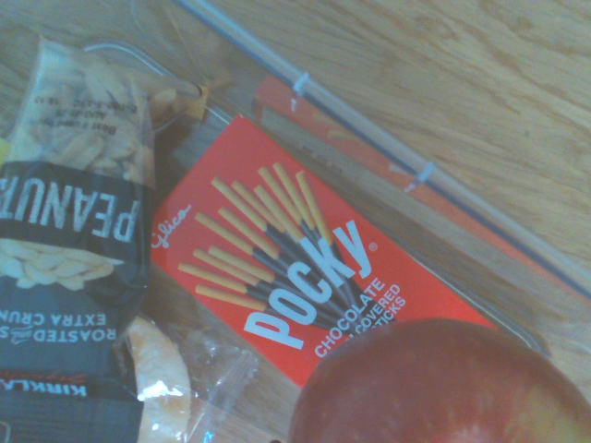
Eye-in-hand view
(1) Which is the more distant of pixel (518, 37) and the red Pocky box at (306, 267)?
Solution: Pixel (518, 37)
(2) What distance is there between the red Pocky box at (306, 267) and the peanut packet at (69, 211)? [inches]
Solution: Approx. 3.7 inches
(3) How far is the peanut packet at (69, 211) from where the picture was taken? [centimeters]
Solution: Approx. 20.8 centimeters
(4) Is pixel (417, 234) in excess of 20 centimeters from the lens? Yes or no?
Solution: Yes
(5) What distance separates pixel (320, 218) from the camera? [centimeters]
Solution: Approx. 23.3 centimeters
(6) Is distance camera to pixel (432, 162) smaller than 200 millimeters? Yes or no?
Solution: No
